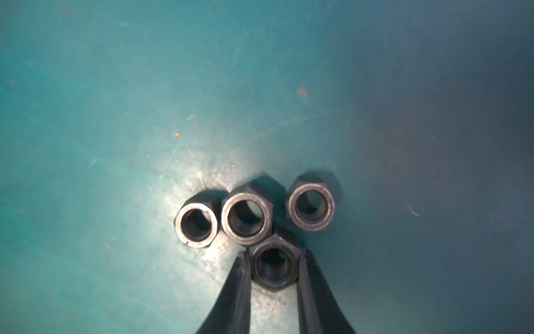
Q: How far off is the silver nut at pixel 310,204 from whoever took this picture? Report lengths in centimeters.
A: Estimated at 9.3 centimeters.
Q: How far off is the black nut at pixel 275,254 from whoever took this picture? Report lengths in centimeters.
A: Estimated at 9.4 centimeters.
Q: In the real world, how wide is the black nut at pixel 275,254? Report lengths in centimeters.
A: 2.3 centimeters, roughly.
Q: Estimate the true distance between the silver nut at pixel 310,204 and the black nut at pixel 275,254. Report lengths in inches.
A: My estimate is 1.2 inches.
